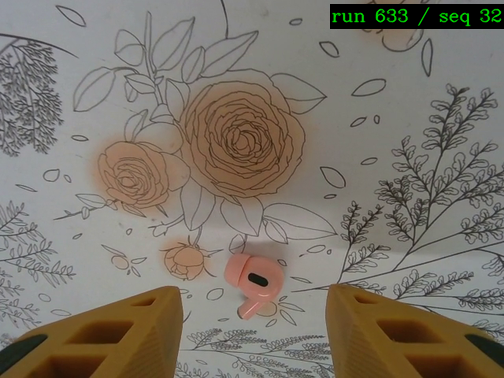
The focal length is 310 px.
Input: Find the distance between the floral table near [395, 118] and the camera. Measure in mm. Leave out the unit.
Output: 85
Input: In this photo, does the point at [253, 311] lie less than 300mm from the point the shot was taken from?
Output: yes
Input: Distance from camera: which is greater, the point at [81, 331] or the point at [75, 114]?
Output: point at [75, 114]
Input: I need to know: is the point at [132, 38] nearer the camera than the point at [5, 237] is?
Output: yes
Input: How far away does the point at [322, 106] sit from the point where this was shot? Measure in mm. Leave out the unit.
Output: 87
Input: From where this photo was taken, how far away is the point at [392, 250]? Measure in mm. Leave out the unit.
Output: 105
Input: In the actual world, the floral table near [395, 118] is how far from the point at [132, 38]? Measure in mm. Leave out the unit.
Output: 77
